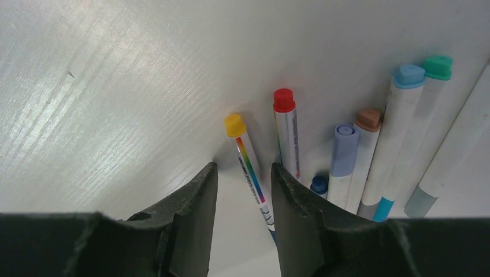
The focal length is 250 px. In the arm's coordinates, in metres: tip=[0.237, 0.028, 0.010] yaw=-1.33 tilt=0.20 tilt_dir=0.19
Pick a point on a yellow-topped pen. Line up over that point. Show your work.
Yellow-topped pen: at (245, 152)
Where the gripper would land: (244, 166)
Offset right in the image ≈ 0.000 m
Offset up in the image ≈ 0.016 m
Image right, in the arm's axes = (cos(yaw), sin(yaw)) = (cos(-1.33), sin(-1.33)) = (0.238, -0.971)
Image up, in the arm's axes = (-sin(yaw), cos(yaw)) = (0.971, 0.238)
Move = offset right × image right + offset up × image up = 0.000 × (0.238, -0.971) + 0.016 × (0.971, 0.238) = (0.016, 0.004) m
Target = tip + move = (0.237, 0.028) + (0.016, 0.004) = (0.253, 0.032) m
Distance to move = √(0.016² + 0.004²) = 0.016 m
Lined up before the move (within 0.02 m)? 0.016 < 0.02, so yes
